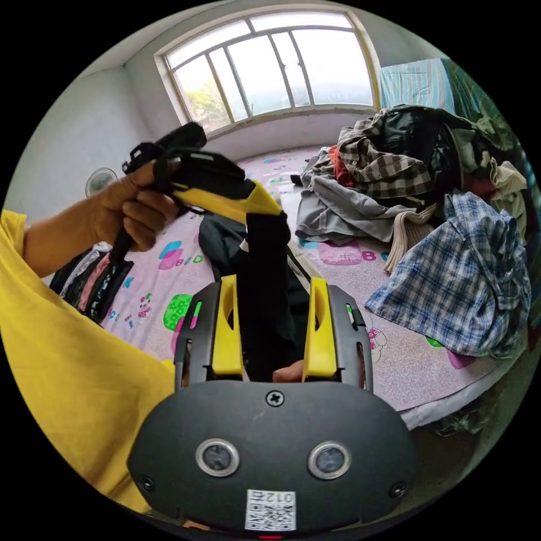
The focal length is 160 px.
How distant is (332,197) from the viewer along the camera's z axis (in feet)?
1.709

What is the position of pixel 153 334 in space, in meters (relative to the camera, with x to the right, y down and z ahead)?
(-0.413, 0.206, 0.440)

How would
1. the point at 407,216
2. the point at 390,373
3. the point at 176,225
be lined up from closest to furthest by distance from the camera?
the point at 390,373 < the point at 407,216 < the point at 176,225

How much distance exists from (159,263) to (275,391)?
0.903 metres

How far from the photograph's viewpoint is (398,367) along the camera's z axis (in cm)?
23.4

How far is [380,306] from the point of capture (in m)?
0.323

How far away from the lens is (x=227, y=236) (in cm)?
64.2

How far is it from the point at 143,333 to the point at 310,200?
0.843 m

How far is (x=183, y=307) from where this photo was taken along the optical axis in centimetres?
48.0

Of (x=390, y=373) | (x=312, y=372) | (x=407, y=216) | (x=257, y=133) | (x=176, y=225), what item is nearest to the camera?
(x=312, y=372)

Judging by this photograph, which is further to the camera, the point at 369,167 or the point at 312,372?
the point at 369,167

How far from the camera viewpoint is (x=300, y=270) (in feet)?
1.494

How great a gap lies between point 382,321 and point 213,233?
70.7 centimetres

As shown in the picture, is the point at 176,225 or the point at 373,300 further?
the point at 176,225

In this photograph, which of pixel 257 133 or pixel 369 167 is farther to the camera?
pixel 257 133

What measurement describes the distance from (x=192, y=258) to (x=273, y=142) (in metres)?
2.043

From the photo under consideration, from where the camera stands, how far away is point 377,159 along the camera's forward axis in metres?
0.383

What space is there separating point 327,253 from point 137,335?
2.500 ft

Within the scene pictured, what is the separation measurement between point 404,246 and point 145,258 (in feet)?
4.158

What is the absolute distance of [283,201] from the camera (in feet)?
2.448

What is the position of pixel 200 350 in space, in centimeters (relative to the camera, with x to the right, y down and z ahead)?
(-3.4, 3.6, 6.6)

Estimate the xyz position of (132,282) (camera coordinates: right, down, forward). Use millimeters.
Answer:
(-796, 41, 698)

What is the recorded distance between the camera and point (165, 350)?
15.38 inches
